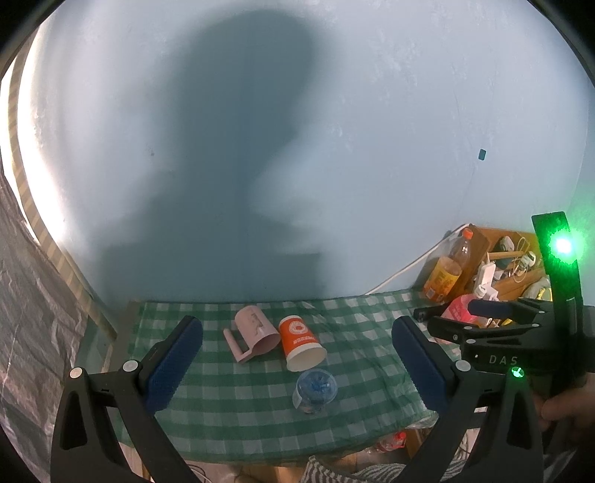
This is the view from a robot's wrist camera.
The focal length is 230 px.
Tell me if the surface at (108, 331) is farther away than the surface at (137, 171).

yes

camera to the orange cup at (300, 347) distance pls
Tell me briefly.

Depth: 40.9 cm.

If you stretched a string from the surface at (278, 65) straight to the orange cup at (300, 347), how long would it be? Answer in a sentence.

It comes to 49.8 cm.

How far off is the surface at (478, 164) from whoever took this picture? Tell me briefly.

42.6 cm from the camera.

What is the true 3D distance from the surface at (375, 281) to the surface at (478, 164)? Tell me briefly.

Somewhere around 44.8 cm.

Can you tell if the surface at (278, 65) is closer to the camera than the surface at (375, 281)?

yes

The surface at (137, 171) is how far from the surface at (108, 331)? Tell me briefly.

Approximately 47.9 cm.

Is the surface at (215, 376) out past 80 cm from the camera?

no

